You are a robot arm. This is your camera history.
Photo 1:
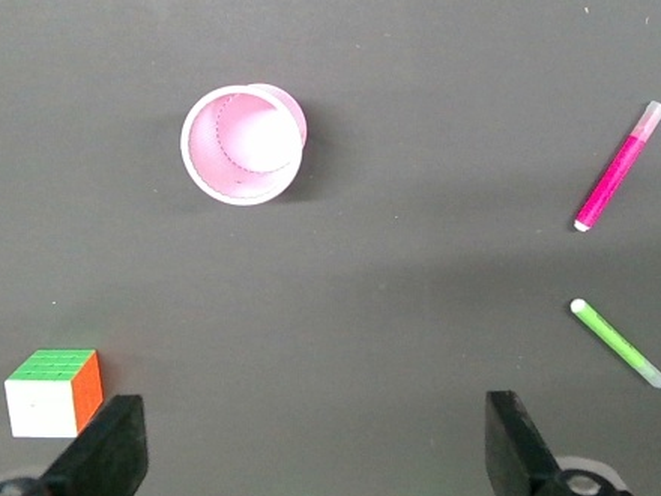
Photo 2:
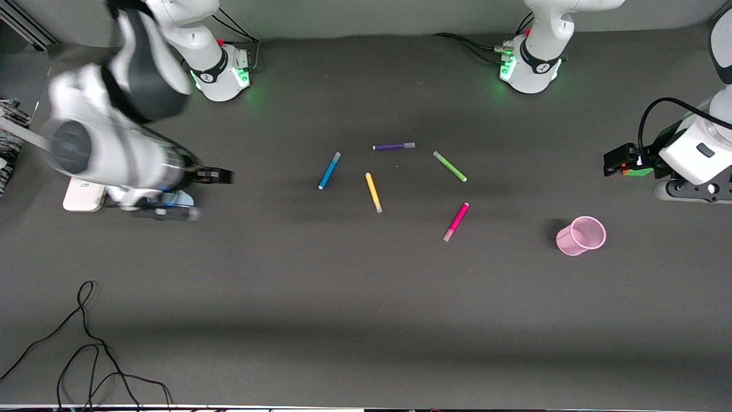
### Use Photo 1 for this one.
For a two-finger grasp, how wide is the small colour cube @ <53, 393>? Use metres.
0.090 meters

